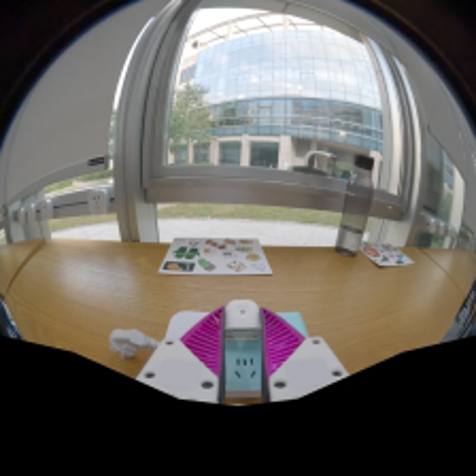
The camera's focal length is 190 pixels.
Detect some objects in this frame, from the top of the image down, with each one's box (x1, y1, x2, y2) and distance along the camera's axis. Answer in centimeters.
1. clear water bottle: [336, 155, 374, 257]; 35.4 cm
2. white plug: [87, 189, 108, 215]; 38.8 cm
3. small sticker sheet: [159, 238, 272, 276]; 37.5 cm
4. small sticker sheet: [361, 242, 414, 268]; 41.2 cm
5. white plug: [110, 329, 159, 357]; 14.0 cm

